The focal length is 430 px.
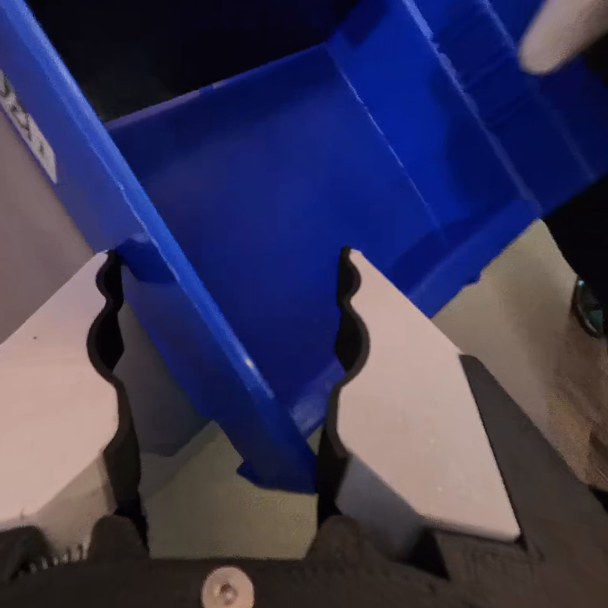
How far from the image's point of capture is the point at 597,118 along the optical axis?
8.37 inches

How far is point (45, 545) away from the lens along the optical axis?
57mm

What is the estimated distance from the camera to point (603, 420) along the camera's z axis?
6.066ft

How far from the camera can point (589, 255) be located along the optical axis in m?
0.269

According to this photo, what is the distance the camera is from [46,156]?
13.3 cm

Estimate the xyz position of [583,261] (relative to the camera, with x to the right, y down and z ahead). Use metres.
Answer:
(0.150, -0.024, 0.273)

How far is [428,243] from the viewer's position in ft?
0.877

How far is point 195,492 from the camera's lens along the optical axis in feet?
0.564

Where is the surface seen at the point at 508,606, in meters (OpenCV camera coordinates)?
(0.023, 0.036, 0.057)

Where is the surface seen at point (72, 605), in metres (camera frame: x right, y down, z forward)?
(-0.027, 0.034, 0.045)

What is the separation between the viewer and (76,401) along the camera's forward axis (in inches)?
2.85

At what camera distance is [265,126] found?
0.232 metres
